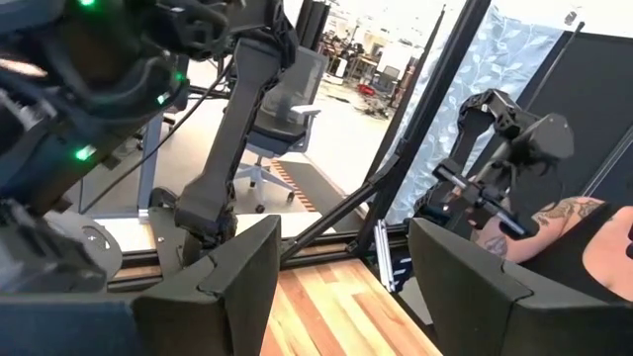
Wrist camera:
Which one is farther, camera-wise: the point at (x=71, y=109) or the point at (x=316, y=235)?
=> The point at (x=316, y=235)
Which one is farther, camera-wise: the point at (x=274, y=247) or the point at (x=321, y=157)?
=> The point at (x=321, y=157)
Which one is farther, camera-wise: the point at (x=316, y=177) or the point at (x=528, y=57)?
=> The point at (x=316, y=177)
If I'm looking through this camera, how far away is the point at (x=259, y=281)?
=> 7.9 cm
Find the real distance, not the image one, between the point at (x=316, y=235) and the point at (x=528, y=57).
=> 206.4 cm
